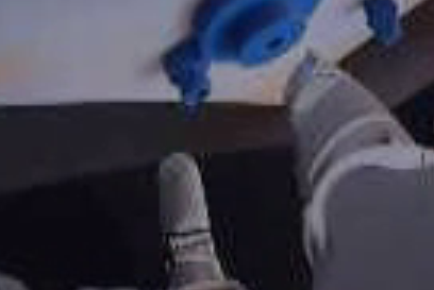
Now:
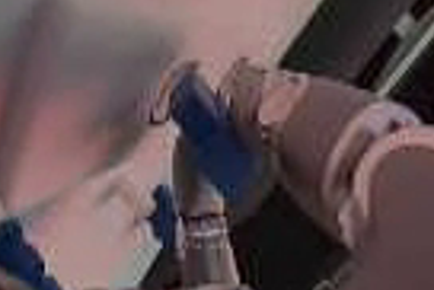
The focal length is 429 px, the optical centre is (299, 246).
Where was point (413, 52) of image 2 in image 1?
out of view
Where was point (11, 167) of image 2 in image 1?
out of view
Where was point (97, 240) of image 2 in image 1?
out of view
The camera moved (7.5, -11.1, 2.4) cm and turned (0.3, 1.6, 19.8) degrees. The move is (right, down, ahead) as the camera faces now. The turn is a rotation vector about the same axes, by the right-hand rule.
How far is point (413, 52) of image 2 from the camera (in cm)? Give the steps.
Match in image 1: out of view, so can't triangulate
Depth by eye ≈ 132.2 cm
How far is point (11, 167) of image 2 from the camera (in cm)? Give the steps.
Match in image 1: out of view, so can't triangulate
Depth by eye ≈ 9.4 cm
